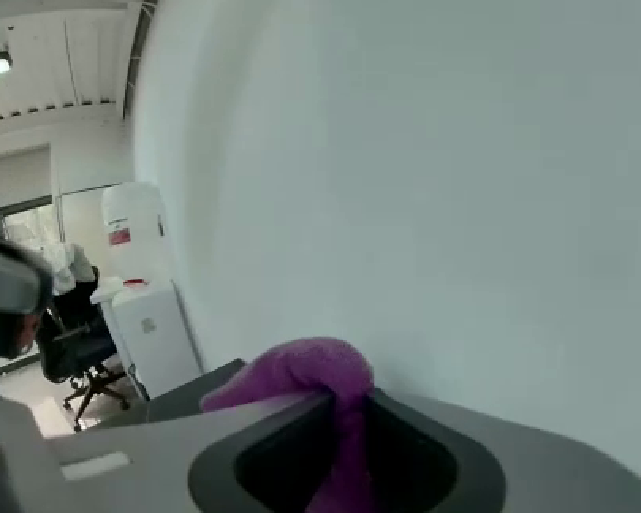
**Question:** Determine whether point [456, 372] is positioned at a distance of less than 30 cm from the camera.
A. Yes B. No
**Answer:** A

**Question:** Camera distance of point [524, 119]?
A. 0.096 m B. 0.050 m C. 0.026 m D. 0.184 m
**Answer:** A

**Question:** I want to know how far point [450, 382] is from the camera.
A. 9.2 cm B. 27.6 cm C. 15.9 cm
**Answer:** C

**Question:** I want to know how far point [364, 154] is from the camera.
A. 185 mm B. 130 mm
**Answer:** A

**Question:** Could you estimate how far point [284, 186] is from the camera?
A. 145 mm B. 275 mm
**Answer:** B

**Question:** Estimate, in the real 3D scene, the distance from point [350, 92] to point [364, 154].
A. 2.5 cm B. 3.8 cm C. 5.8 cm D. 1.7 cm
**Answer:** C

